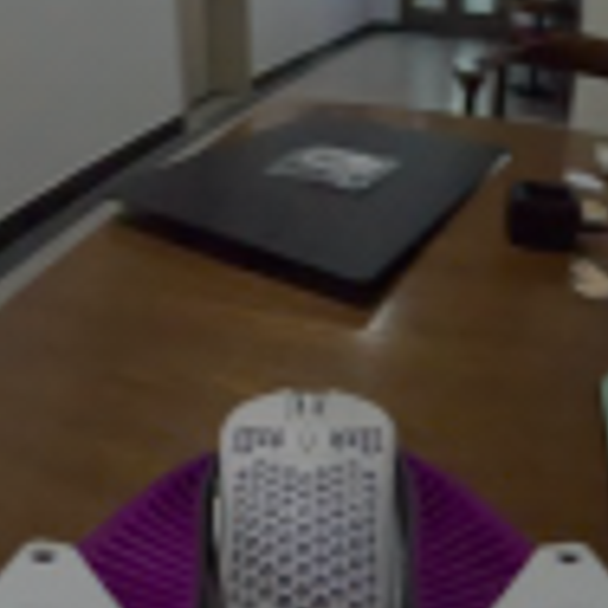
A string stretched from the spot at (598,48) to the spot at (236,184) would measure 107 cm.
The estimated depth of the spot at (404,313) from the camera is 30 cm.
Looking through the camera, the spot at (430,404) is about 24 cm away.
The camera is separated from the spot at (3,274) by 176 cm.
